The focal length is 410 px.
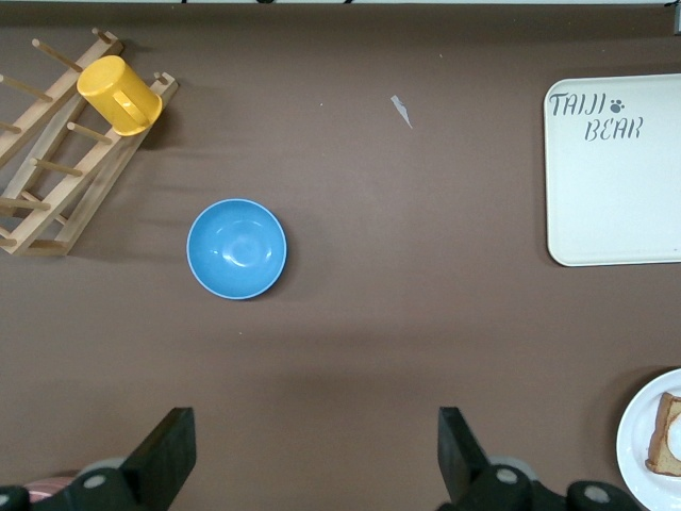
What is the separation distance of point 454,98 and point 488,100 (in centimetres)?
4.8

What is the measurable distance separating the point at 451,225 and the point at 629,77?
323mm

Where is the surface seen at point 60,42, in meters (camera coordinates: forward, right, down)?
(0.593, -0.411, -0.316)

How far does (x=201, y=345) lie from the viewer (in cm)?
60.0

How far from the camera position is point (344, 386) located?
0.596 meters

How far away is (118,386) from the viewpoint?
0.605m

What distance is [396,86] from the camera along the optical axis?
1.914ft

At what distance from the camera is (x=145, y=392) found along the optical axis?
604 millimetres

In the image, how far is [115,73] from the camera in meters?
0.484

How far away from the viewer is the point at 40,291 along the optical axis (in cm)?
60.5

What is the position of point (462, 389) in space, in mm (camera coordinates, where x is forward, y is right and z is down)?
(592, 170, 185)

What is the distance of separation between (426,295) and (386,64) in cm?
33.3

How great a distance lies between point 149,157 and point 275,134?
0.611 ft

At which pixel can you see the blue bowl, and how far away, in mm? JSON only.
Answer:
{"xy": [236, 248], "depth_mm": 585}

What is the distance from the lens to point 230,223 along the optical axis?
1.886 ft
